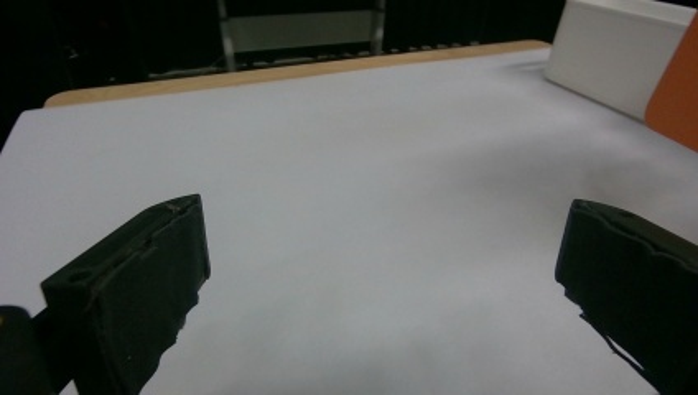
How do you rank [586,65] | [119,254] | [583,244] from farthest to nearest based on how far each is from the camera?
[586,65] → [583,244] → [119,254]

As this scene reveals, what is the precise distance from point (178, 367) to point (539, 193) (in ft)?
0.86

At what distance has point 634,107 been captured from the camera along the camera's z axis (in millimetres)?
380

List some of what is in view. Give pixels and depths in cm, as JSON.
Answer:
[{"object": "case", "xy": [679, 83], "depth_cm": 20.5}]

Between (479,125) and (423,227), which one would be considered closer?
(423,227)

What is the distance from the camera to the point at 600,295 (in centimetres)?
7.9

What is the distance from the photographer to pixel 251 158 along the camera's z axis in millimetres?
290

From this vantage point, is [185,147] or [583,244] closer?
[583,244]

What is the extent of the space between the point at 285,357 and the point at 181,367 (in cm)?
4.6

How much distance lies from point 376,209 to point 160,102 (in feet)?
0.86

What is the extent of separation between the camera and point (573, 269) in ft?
0.28

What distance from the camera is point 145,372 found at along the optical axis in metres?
0.07

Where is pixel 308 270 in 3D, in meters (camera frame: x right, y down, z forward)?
(-0.023, 0.042, 0.206)

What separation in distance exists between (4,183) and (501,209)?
35.4 cm

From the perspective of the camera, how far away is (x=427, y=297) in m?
0.20

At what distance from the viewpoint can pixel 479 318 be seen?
18.7 cm

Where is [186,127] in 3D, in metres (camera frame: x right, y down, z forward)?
(-0.148, -0.064, 0.325)

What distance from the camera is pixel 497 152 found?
0.32 meters
